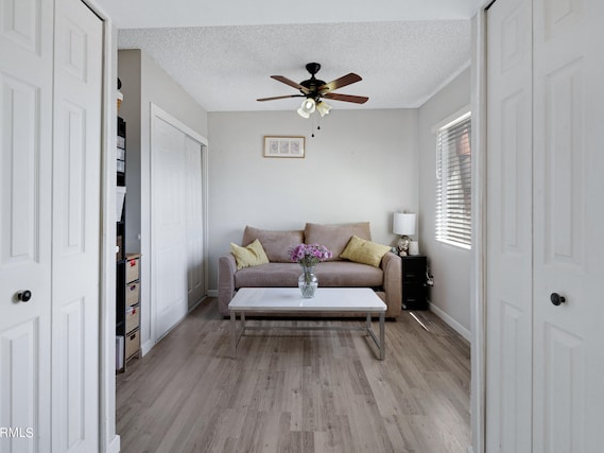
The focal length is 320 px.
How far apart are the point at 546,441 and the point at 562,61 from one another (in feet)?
4.14

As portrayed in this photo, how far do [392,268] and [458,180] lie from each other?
118 centimetres

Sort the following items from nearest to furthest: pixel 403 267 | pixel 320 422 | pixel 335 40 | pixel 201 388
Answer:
pixel 320 422
pixel 201 388
pixel 335 40
pixel 403 267

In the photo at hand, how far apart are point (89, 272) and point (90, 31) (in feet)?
3.55

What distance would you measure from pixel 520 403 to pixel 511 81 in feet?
4.07

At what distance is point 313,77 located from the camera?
299 centimetres

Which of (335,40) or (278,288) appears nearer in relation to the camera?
(335,40)

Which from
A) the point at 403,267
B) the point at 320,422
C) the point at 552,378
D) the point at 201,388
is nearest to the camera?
the point at 552,378

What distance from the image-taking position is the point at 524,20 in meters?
1.18

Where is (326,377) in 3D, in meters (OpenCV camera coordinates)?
(0.18, 1.13, 2.39)

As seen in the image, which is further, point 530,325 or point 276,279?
point 276,279

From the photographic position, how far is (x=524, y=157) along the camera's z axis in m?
1.18

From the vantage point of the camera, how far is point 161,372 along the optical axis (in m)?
2.46

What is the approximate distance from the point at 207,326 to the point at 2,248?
2.63 meters

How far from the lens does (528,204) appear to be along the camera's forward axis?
1167 millimetres

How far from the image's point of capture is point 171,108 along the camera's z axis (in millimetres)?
3341

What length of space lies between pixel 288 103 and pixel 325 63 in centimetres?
121

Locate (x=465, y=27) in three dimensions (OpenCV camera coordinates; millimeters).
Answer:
(1249, -1527, 2455)

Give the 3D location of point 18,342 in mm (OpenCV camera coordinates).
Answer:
(-966, 394, 1074)

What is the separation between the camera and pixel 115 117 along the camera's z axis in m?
1.60

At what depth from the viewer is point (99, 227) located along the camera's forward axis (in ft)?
4.92

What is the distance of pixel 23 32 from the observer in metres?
1.07

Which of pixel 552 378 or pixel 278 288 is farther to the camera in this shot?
pixel 278 288
